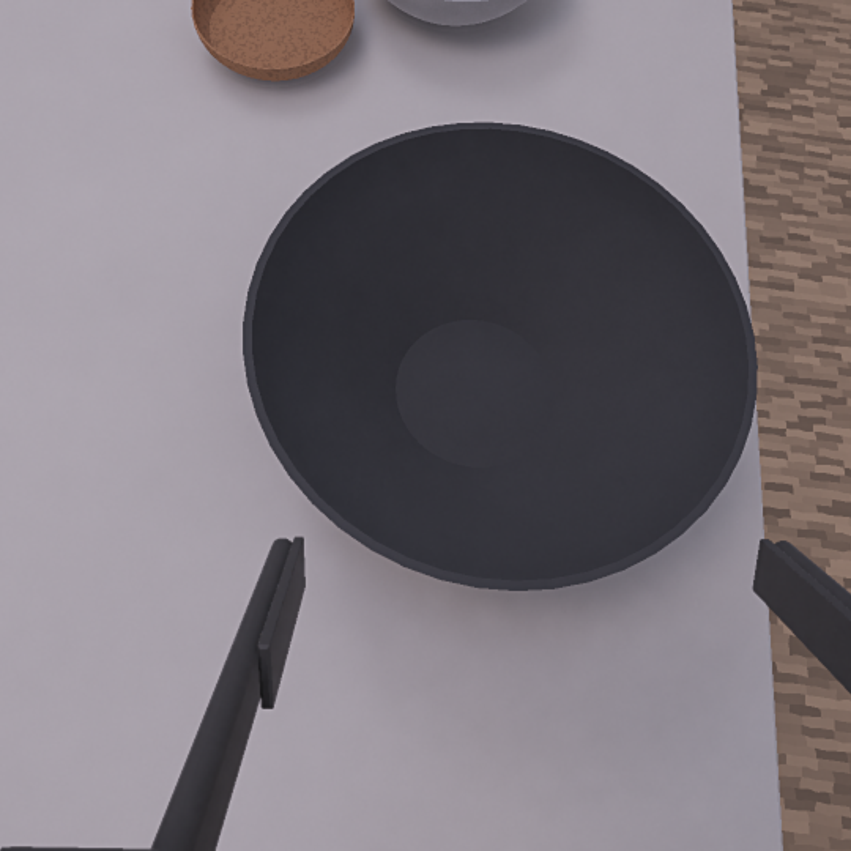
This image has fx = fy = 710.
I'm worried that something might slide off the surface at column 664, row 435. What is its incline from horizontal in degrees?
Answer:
47°
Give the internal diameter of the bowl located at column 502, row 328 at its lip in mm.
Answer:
190 millimetres
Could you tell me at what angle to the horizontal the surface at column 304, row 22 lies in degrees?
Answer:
0°
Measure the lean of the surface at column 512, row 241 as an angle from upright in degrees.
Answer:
48°
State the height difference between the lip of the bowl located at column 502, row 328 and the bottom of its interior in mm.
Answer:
63 millimetres
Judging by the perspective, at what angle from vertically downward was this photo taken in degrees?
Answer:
20°
